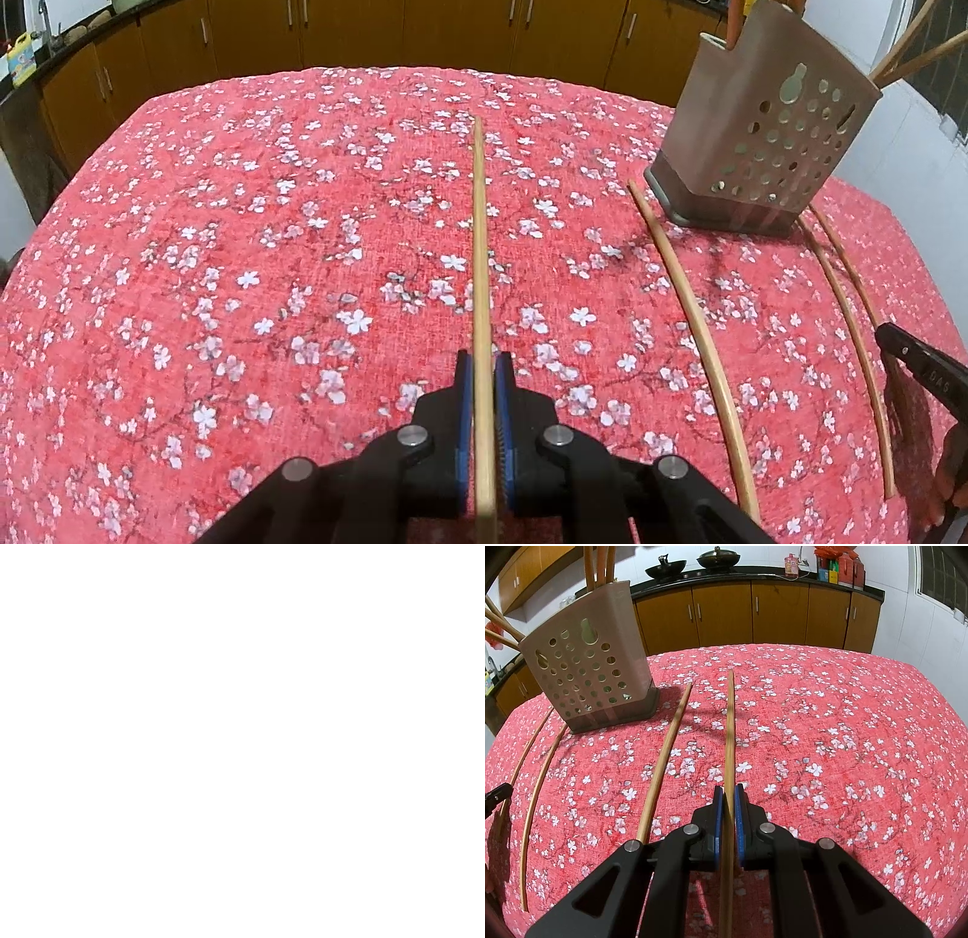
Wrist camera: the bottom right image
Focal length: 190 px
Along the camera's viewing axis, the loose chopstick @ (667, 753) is 154mm out.
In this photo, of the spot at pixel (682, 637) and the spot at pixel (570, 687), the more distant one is the spot at pixel (682, 637).
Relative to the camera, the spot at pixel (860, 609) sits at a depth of 957mm.
